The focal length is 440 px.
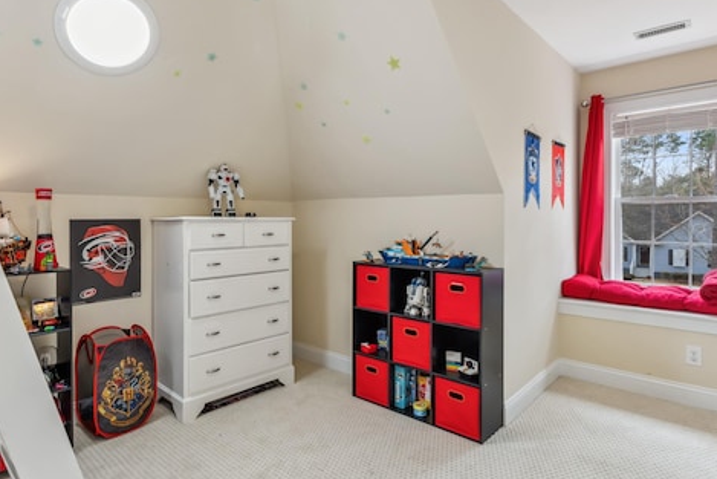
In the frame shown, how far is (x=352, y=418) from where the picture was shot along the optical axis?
272 cm

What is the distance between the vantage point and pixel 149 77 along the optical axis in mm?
2301

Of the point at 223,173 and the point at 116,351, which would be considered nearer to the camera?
the point at 116,351

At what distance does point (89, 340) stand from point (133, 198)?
0.90 m

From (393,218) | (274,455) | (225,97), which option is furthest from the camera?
(393,218)

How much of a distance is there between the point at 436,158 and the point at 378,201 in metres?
0.66

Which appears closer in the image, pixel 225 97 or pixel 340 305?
pixel 225 97

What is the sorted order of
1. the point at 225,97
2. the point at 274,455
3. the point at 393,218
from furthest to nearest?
the point at 393,218 → the point at 225,97 → the point at 274,455

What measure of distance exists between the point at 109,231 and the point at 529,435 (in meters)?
2.77

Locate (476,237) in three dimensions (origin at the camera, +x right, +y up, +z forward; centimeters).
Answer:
(73, 1, 279)

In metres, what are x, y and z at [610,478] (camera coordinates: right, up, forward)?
(1.19, -1.12, 2.20)

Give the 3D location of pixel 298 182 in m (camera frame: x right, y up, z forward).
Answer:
(-0.50, 0.47, 3.59)

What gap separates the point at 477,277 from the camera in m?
2.47

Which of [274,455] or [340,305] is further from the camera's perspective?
[340,305]

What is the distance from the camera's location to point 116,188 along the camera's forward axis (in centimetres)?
268

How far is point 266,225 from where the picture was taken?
9.79 ft

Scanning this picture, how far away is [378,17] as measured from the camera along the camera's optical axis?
224 centimetres

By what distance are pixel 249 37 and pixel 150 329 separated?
6.52 ft

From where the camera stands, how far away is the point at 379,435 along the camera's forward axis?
253 cm

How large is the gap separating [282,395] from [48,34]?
8.01 ft

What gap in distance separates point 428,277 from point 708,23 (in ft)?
7.86

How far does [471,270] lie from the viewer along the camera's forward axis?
2.52 metres

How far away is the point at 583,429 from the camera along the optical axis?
2664 mm
